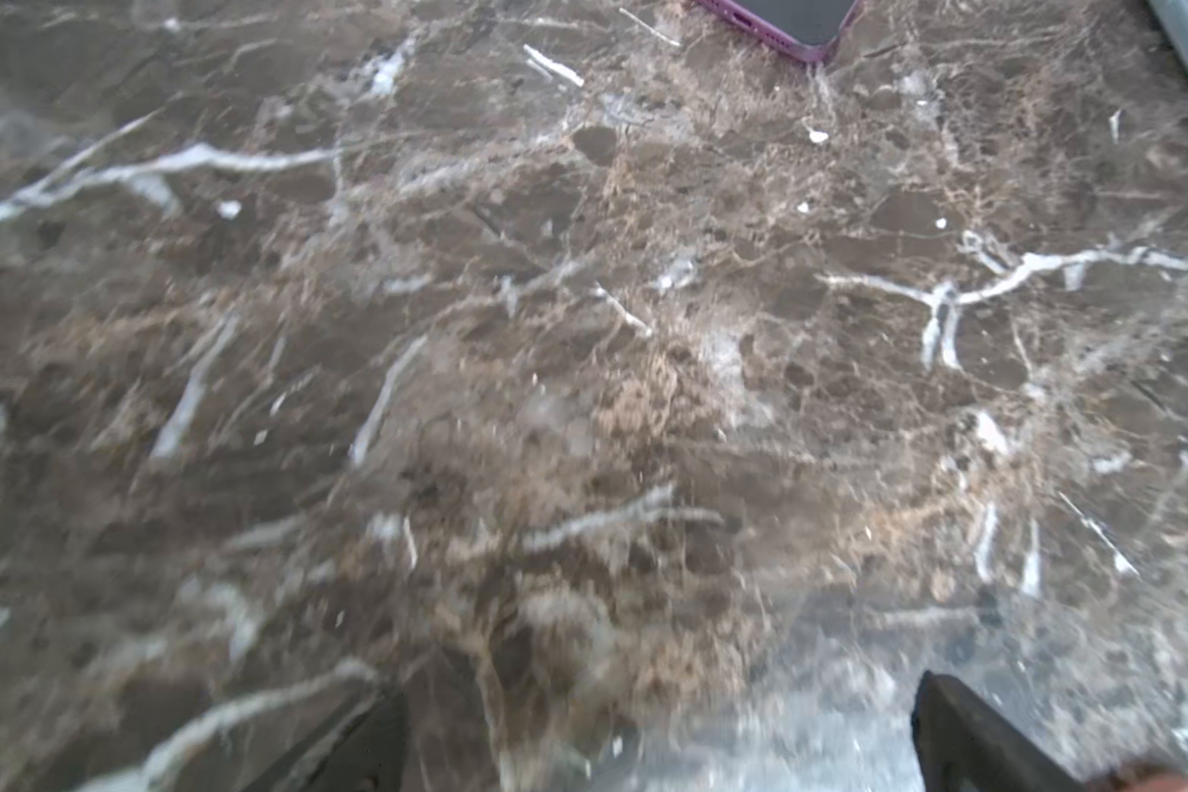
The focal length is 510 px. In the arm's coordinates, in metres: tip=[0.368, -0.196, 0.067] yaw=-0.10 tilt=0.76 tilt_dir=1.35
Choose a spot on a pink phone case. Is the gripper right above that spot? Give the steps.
Pink phone case: pixel (814, 54)
Where the gripper would land: (635, 664)
Offset right in the image ≈ 0.069 m
Offset up in the image ≈ 0.208 m
Image right, in the arm's axes = (cos(yaw), sin(yaw)) = (cos(-0.10), sin(-0.10)) = (0.995, -0.100)
Image up, in the arm's axes = (-sin(yaw), cos(yaw)) = (0.100, 0.995)
Move = offset right × image right + offset up × image up = 0.069 × (0.995, -0.100) + 0.208 × (0.100, 0.995) = (0.089, 0.200) m
New position = tip + move = (0.368, -0.196) + (0.089, 0.200) = (0.457, 0.004) m
Distance to move = √(0.089² + 0.200²) = 0.219 m
Lined up (within 0.02 m)? 0.219 ≥ 0.02, so no
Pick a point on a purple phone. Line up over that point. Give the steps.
Purple phone: pixel (788, 1)
Where the gripper would land: (635, 664)
Offset right in the image ≈ 0.058 m
Offset up in the image ≈ 0.227 m
Image right, in the arm's axes = (cos(yaw), sin(yaw)) = (cos(-0.10), sin(-0.10)) = (0.995, -0.100)
Image up, in the arm's axes = (-sin(yaw), cos(yaw)) = (0.100, 0.995)
Move = offset right × image right + offset up × image up = 0.058 × (0.995, -0.100) + 0.227 × (0.100, 0.995) = (0.080, 0.220) m
New position = tip + move = (0.368, -0.196) + (0.080, 0.220) = (0.448, 0.024) m
Distance to move = √(0.080² + 0.220²) = 0.234 m
Lined up before the move (within 0.02 m)? 0.234 ≥ 0.02, so no
